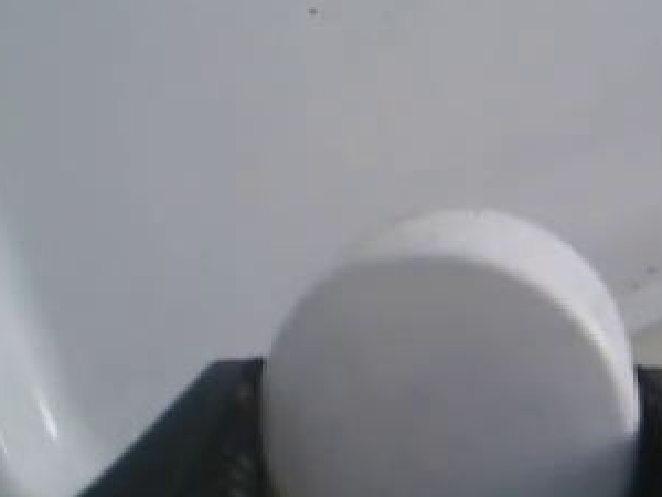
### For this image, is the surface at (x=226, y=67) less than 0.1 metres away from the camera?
Nope

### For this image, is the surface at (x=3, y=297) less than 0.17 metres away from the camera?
Nope

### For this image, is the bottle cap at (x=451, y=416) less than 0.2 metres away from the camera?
Yep

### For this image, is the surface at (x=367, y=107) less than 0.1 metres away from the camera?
Nope

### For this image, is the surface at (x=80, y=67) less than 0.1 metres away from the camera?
Nope

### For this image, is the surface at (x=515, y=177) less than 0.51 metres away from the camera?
Yep

